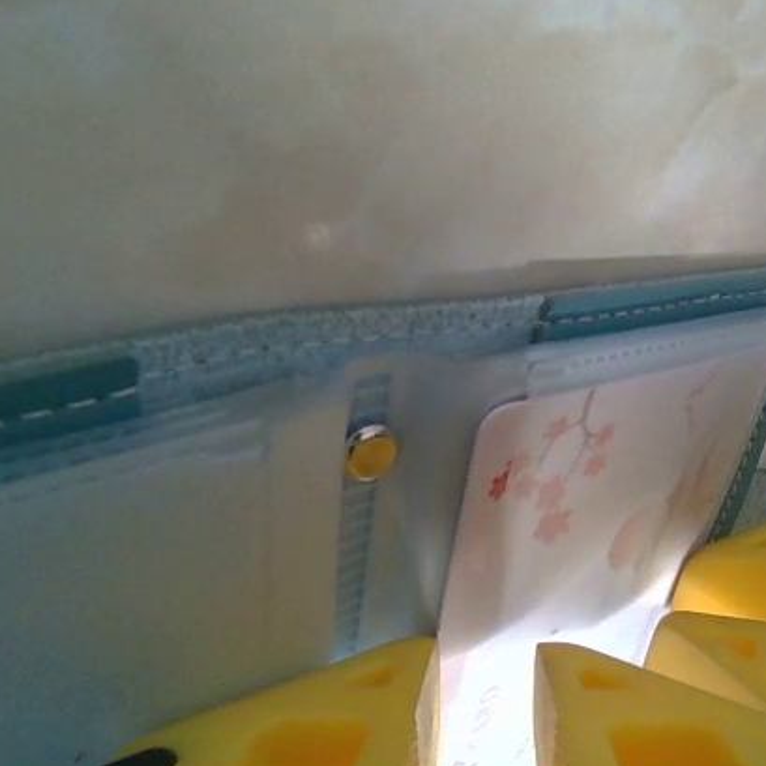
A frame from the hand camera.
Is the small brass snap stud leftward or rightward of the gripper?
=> left
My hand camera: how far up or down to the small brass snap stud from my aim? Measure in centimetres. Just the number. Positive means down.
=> -3.5
